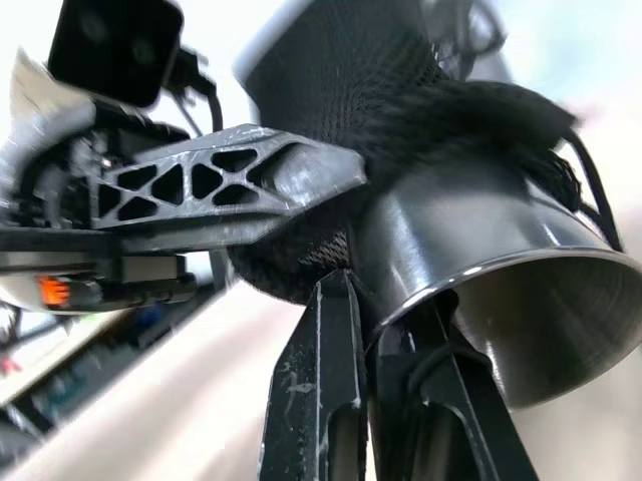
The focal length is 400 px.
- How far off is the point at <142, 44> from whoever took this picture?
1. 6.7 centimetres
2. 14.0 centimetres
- 2
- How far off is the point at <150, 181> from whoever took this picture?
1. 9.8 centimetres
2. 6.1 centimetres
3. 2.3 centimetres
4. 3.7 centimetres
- 1
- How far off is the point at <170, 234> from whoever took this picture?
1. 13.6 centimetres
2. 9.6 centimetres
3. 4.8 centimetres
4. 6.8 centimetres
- 2
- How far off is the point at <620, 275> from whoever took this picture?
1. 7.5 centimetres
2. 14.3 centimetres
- 1
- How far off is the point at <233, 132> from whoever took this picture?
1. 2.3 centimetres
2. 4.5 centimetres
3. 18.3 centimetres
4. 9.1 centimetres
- 4
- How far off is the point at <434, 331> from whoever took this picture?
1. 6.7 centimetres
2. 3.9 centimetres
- 1
